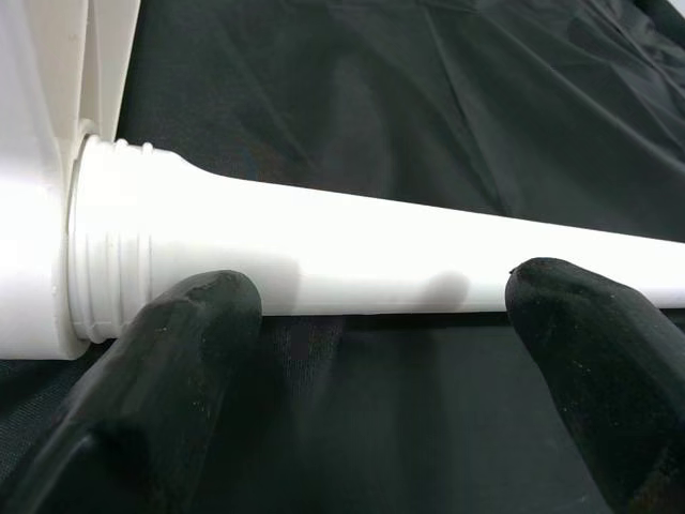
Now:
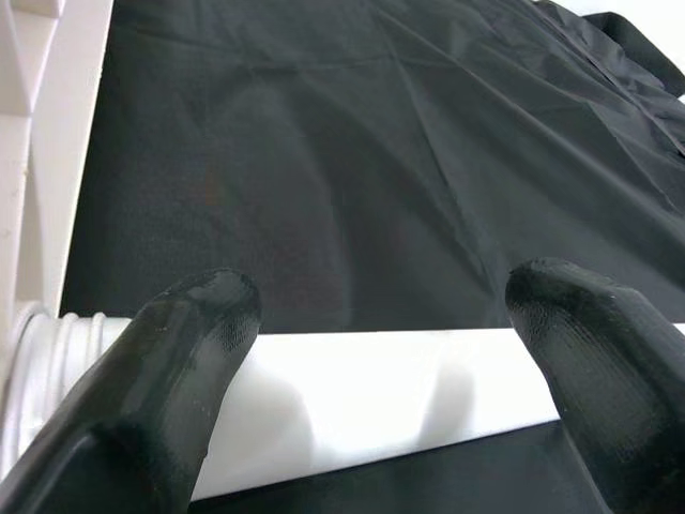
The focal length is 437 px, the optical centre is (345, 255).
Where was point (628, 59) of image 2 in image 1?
[658, 33]
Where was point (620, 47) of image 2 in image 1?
[650, 20]
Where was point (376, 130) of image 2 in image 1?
[398, 65]
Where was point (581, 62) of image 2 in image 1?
[607, 29]
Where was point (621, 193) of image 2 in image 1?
[637, 146]
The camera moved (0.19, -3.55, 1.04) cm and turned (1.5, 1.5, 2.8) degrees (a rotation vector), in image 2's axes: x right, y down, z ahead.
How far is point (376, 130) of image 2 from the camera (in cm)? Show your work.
Match in image 1: (398, 65)
Lens distortion: small
Corrected for the turn = (398, 65) rotated by (-1.5, -1.5, -2.8) degrees = (377, 77)
Shift in y = 77 - 130 = -53 px
Pixels from centre = 77 - 255 = -178 px
Depth = (focal length * move down - pixels from centre * move ahead) / shift = (437 * (-3.55) - (-178) * 1.04) / (-53) = (-1551.35 - (-185.12)) / (-53) = -1366.23 / (-53) = 25.8 cm
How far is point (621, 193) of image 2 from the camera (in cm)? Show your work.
Match in image 1: (637, 146)
Lens distortion: small
Corrected for the turn = (637, 146) rotated by (-1.5, -1.5, -2.8) degrees = (614, 146)
Shift in y = 146 - 193 = -47 px
Pixels from centre = 146 - 255 = -109 px
Depth = (focal length * move down - pixels from centre * move ahead) / shift = (437 * (-3.55) - (-109) * 1.04) / (-47) = (-1551.35 - (-113.36)) / (-47) = -1437.99 / (-47) = 30.6 cm
